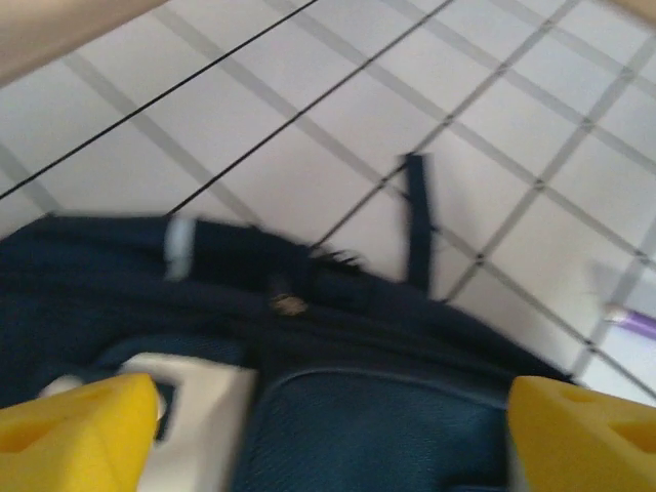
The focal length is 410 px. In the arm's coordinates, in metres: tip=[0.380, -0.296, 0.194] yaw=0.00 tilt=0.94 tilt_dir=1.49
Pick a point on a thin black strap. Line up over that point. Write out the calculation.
Thin black strap: pixel (415, 219)
Going straight down, the gripper lands at: (307, 425)
Gap right in the image ≈ 0.089 m
Gap up in the image ≈ 0.159 m
Image right, in the arm's axes = (cos(yaw), sin(yaw)) = (cos(0.00), sin(0.00)) = (1.000, 0.000)
Image up, in the arm's axes = (-sin(yaw), cos(yaw)) = (0.000, 1.000)
Move = gap right · image right + gap up · image up = 0.089 · (1.000, 0.000) + 0.159 · (0.000, 1.000) = (0.089, 0.159) m
Goal = tip + move = (0.380, -0.296) + (0.089, 0.159) = (0.469, -0.137) m
Distance to move = √(0.089² + 0.159²) = 0.182 m
Lined up already (within 0.02 m)? 0.182 ≥ 0.02, so no
